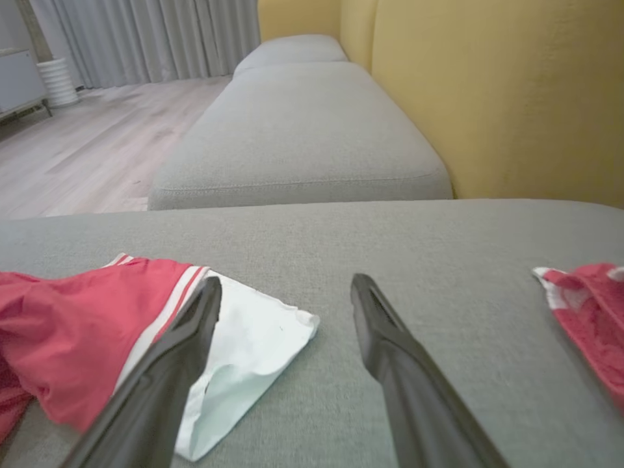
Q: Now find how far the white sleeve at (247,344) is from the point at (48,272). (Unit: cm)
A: Looks like 24.7 centimeters.
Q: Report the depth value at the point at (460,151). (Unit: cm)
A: It's about 60.3 centimeters away.
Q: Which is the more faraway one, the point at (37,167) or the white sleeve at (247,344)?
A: The point at (37,167) lies farther out.
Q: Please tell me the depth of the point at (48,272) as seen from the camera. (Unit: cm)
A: I'd estimate 30.2 centimeters.
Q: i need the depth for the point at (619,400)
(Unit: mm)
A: Close to 182 millimeters.
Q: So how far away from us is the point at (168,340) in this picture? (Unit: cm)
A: I'd say 7.6 centimeters.
